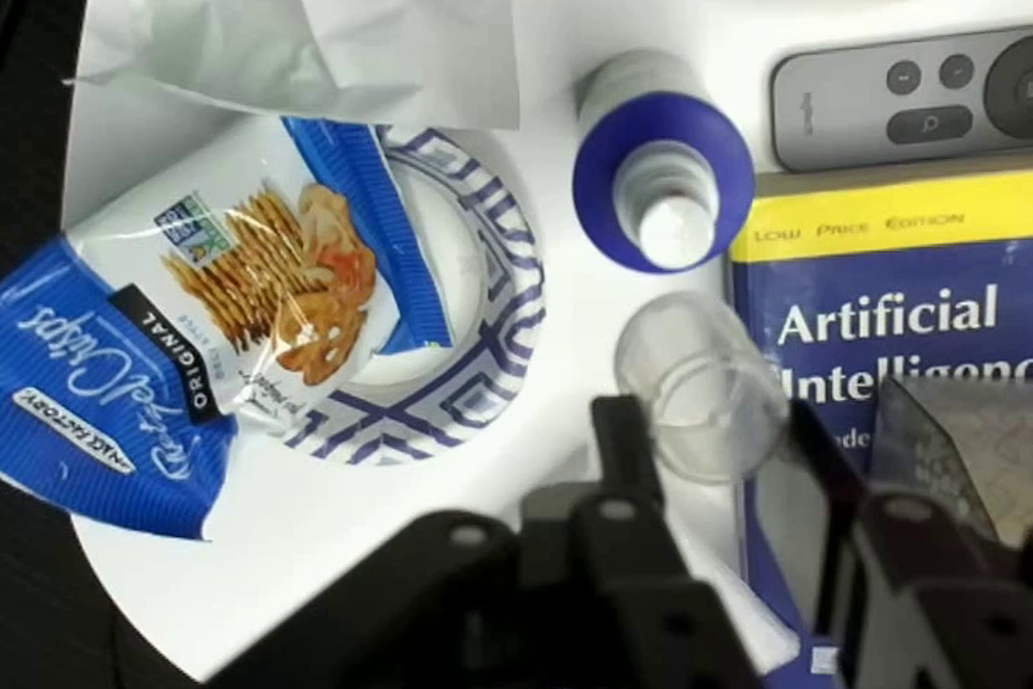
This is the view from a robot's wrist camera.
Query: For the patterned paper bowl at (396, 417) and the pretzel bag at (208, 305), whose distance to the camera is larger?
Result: the patterned paper bowl
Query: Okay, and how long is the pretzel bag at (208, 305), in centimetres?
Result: 17.7 cm
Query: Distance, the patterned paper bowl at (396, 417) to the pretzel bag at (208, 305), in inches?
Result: 4.2 in
